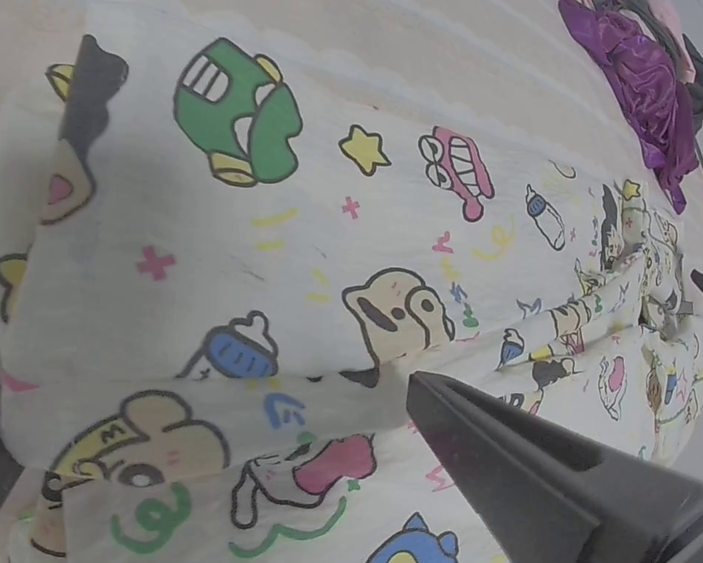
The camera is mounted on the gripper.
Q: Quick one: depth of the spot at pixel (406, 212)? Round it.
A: 16 centimeters, roughly.
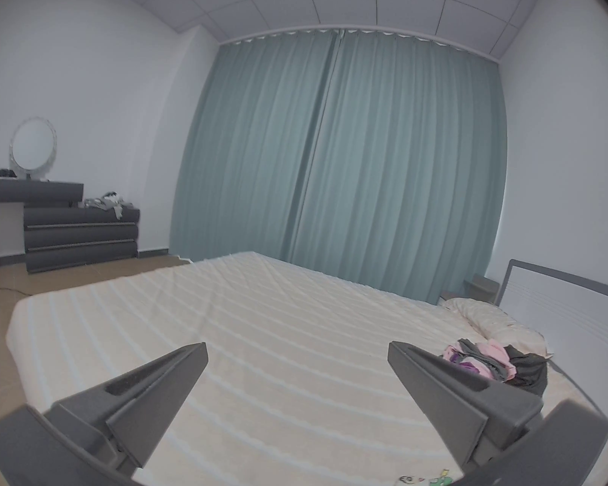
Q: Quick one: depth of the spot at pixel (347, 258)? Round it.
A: 159 centimeters, roughly.
